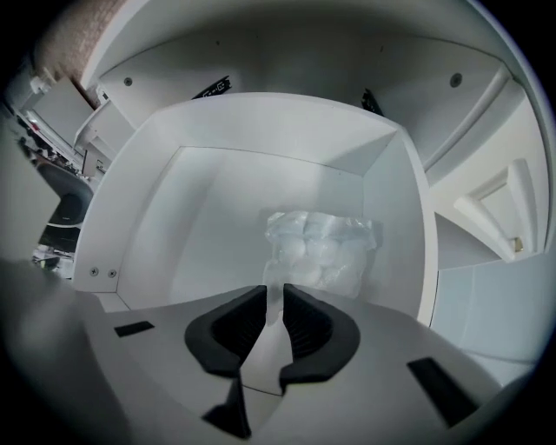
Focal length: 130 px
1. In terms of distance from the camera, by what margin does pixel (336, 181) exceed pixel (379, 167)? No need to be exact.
0.03 metres
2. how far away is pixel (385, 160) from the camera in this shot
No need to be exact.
0.10 metres
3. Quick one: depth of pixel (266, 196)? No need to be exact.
0.14 metres
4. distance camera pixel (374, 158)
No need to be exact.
0.11 metres
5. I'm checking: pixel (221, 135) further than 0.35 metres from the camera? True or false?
False
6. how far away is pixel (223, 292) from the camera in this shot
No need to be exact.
0.13 metres
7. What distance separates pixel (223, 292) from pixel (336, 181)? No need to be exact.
0.18 metres
